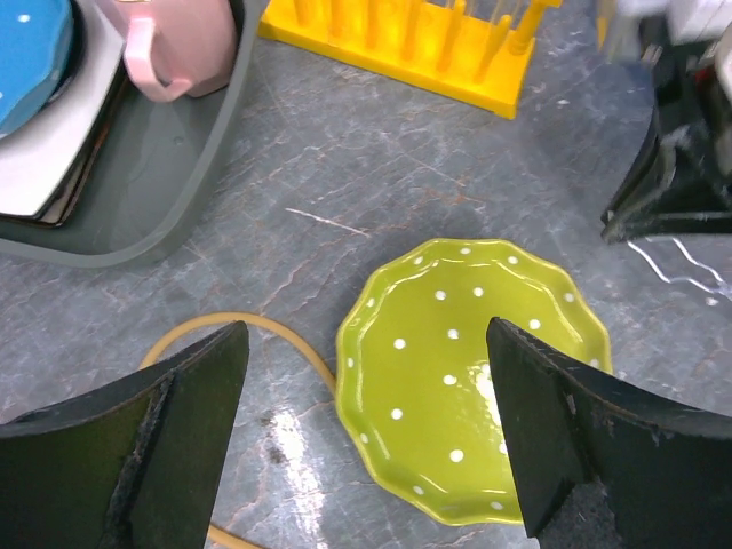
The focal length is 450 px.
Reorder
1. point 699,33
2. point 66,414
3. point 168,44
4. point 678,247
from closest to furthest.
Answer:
point 66,414 → point 699,33 → point 168,44 → point 678,247

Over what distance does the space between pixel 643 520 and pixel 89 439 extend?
8.4cm

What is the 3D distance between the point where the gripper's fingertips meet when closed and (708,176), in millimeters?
178

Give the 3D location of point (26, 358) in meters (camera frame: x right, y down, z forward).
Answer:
(-0.251, 0.060, 0.322)

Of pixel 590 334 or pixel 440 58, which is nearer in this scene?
pixel 590 334

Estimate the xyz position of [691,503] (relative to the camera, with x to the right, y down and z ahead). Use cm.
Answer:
(4.2, 3.0, 5.8)

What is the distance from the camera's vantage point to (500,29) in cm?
31.7

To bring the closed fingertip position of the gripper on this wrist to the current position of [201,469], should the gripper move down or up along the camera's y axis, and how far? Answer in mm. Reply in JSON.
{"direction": "down", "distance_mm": 28}

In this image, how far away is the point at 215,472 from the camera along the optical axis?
119 mm

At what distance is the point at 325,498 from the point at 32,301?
26.1 centimetres

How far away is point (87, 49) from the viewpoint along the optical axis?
34.3 cm

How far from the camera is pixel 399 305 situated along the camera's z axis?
0.329 metres

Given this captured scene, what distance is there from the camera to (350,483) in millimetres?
309

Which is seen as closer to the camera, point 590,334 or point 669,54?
point 669,54

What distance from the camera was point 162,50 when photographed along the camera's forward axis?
30.1cm

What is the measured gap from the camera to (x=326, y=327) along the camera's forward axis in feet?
1.097

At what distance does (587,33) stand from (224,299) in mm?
398

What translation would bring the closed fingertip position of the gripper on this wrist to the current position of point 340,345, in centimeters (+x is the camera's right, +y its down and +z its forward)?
(-2.1, 2.9, 15.9)

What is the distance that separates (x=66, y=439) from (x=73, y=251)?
0.339 metres

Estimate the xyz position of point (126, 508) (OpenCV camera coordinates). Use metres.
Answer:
(-0.042, 0.039, 0.075)

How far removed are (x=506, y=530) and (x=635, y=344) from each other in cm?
16.7

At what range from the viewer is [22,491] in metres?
0.055

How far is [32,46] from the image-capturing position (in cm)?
31.5

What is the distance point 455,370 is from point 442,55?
0.247 meters

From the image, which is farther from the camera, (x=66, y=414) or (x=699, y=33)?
(x=699, y=33)

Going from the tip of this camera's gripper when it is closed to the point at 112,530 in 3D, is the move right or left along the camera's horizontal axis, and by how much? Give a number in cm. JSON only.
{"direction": "left", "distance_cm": 4.2}

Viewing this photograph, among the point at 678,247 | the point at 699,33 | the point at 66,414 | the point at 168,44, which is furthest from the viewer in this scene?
the point at 678,247
